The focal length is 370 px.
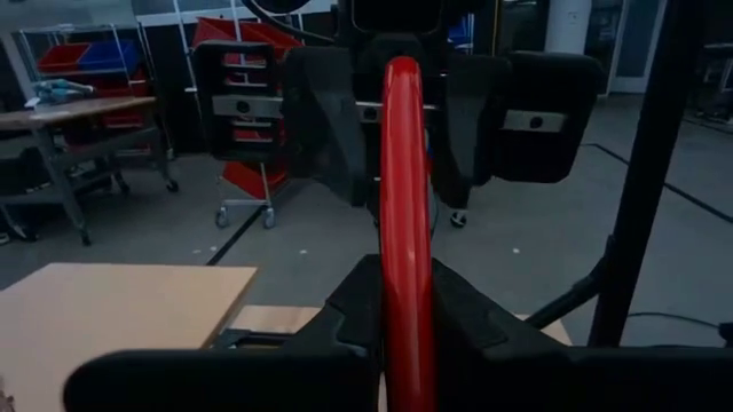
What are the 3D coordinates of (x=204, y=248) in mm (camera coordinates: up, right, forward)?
(-304, -1270, 2845)

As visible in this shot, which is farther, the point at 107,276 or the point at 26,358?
the point at 107,276

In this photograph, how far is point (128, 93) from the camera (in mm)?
3688

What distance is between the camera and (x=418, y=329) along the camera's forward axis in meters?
0.084

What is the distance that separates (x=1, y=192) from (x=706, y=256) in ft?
17.694

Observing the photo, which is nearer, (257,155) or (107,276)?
(257,155)

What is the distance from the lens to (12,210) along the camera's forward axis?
316.2cm

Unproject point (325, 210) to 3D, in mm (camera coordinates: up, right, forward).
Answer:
(-5, -407, 3474)

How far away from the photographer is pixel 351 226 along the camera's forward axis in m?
3.133

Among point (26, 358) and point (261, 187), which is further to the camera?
point (261, 187)

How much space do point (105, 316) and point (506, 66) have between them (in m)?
1.115

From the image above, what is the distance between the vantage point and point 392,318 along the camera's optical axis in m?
0.086

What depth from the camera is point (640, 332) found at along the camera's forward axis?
1.812 meters

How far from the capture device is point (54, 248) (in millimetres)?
2956

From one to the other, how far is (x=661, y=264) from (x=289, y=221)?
2.735 meters

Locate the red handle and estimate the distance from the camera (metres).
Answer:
(403, 218), 0.096 metres

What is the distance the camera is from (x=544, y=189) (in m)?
3.626

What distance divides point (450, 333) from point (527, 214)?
333.7 centimetres
